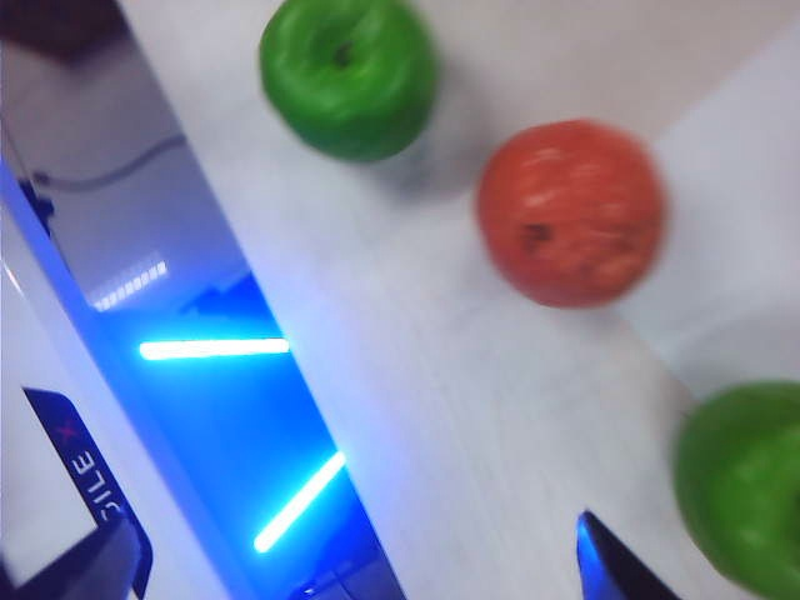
Q: in the gripper's frame, how should the end effector translate to align with the green apple at [348, 65]? (Unit: inches) Correction is 0.8 inches left and 1.6 inches up.
Along the gripper's forward direction, how far do the fingertips have left to the green apple at [348, 65]? (Unit: inches) It's 7.5 inches.
